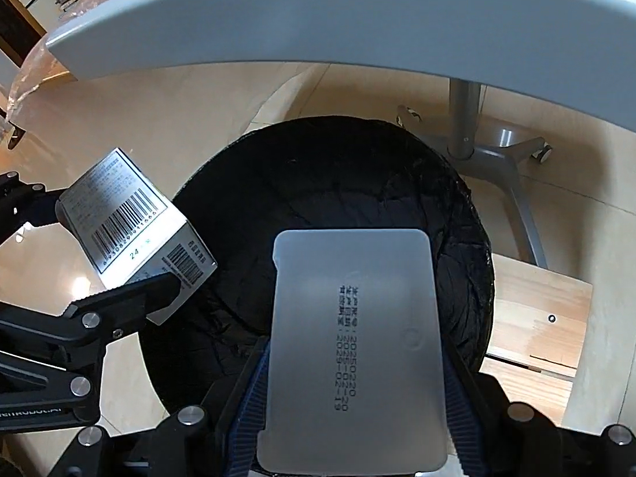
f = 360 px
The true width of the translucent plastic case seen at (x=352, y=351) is 5.1 cm.
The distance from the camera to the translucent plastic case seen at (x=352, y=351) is 10.0 cm.
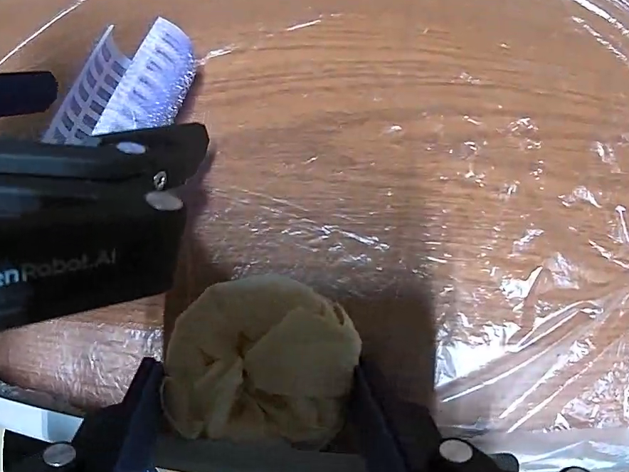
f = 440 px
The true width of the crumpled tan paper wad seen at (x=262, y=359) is 5.0 cm.
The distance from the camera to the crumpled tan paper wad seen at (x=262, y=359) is 10.8 cm.
